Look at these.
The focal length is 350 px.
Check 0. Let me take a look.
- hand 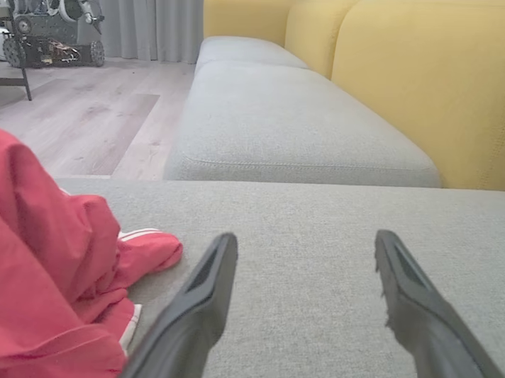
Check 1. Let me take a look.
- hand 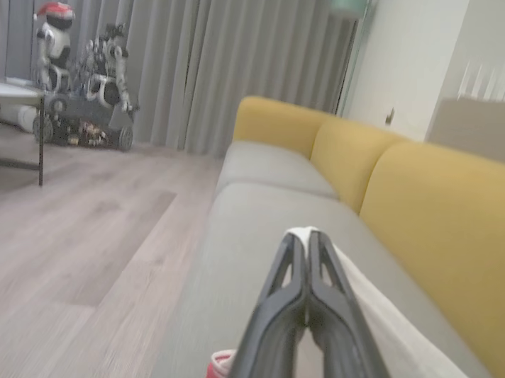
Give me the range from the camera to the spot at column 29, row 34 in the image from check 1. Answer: Estimated at 3.300 meters.
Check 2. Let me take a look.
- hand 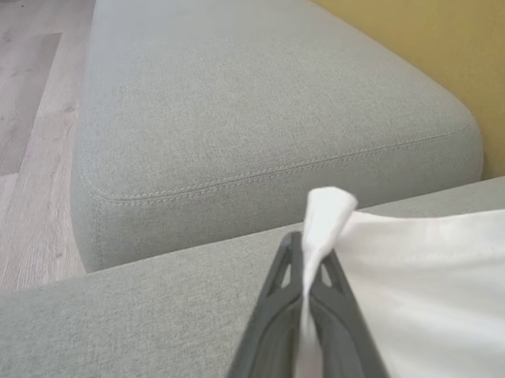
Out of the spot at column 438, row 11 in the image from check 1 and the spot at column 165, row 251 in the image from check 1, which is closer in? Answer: Should be the spot at column 165, row 251 in the image from check 1.
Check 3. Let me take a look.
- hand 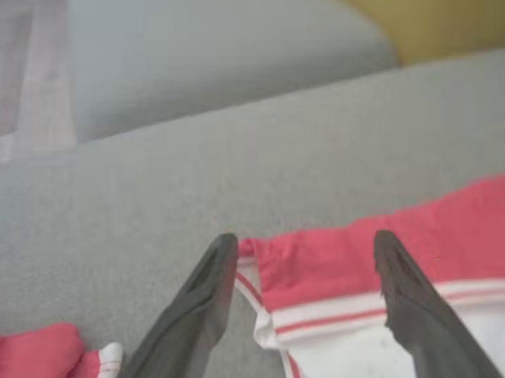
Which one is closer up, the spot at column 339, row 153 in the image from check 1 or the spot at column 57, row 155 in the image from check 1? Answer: Going with the spot at column 339, row 153 in the image from check 1.
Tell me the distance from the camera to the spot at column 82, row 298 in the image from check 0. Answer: About 0.230 meters.
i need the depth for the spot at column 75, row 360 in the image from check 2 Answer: Somewhere near 0.203 meters.
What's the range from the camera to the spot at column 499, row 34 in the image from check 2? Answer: Looks like 0.456 meters.
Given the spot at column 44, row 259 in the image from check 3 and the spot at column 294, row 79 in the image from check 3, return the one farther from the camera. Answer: The spot at column 294, row 79 in the image from check 3, by depth.
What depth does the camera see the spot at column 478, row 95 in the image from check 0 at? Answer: Around 0.639 meters.
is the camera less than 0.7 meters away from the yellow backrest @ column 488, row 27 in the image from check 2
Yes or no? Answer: Yes
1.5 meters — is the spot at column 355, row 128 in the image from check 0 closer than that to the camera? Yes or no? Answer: Yes
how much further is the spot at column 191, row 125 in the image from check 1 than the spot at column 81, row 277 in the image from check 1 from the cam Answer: About 2.304 meters further away.
